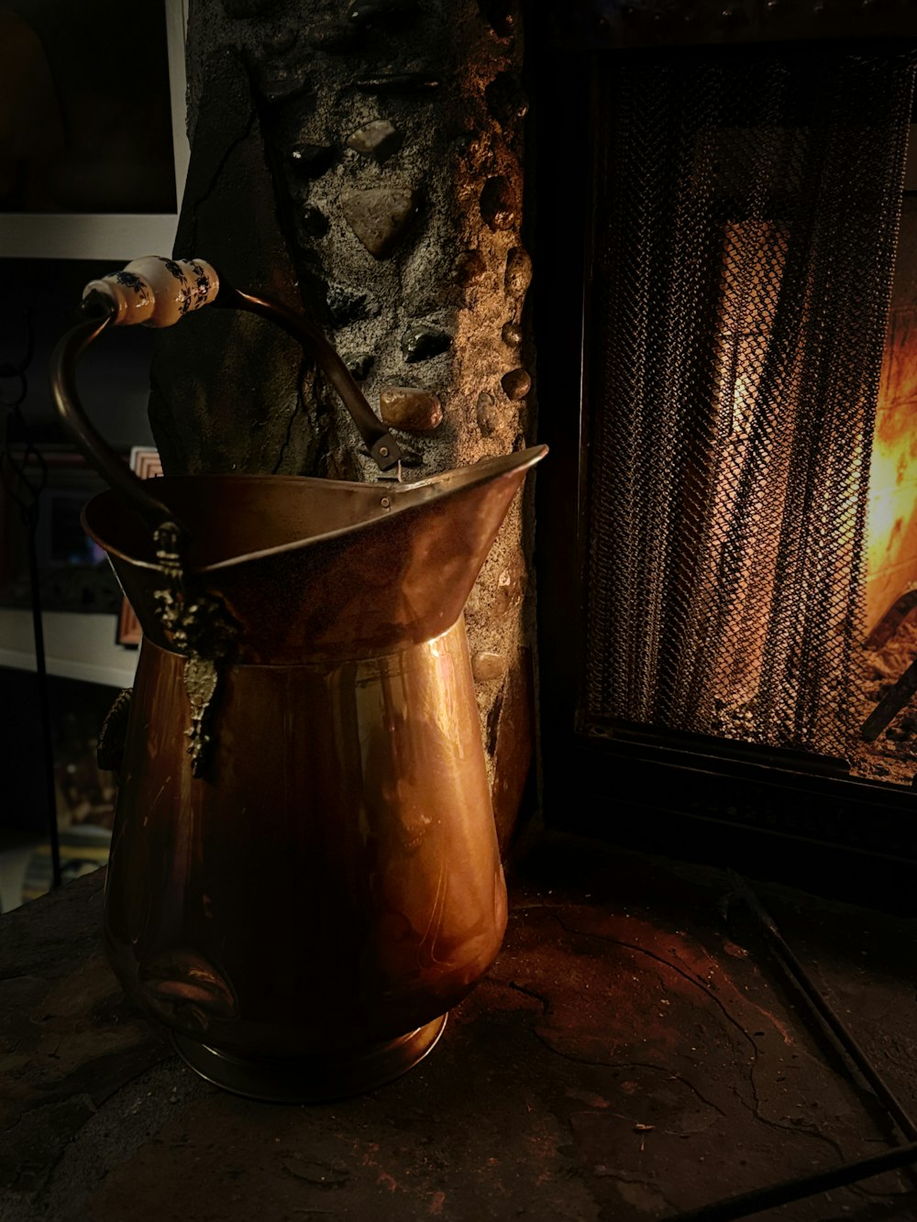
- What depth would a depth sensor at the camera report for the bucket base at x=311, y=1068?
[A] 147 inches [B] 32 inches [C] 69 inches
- B
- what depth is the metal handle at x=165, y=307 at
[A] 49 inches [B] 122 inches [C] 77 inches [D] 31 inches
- D
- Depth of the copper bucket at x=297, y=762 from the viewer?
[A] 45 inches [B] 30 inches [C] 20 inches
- B
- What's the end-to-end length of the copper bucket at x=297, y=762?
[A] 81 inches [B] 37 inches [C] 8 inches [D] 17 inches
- D
